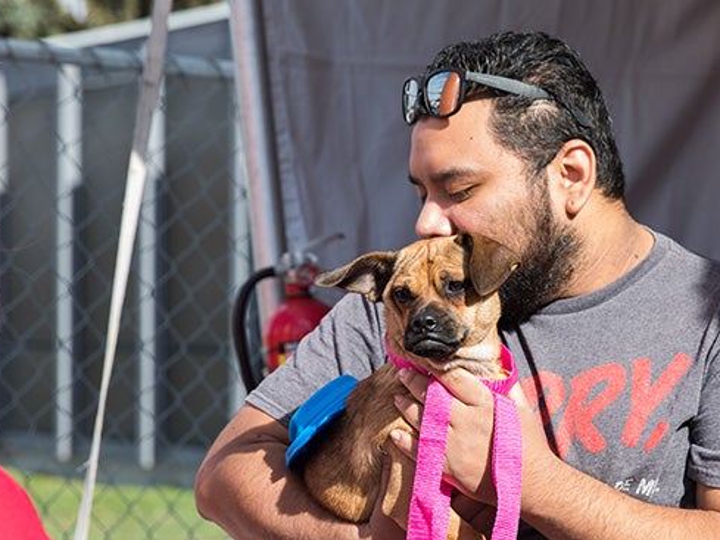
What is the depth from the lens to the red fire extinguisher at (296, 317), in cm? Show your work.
Edges: (310, 262), (270, 373)
Actual size across the view ≈ 30.8 cm
Apparent size = √((310 − 270)² + (373 − 262)²) = 118 px
Focal length ≈ 1270 px
Distance from the camera = focal length × actual size / apparent size = 1270 × 30.8 / 118 = 331.5 cm
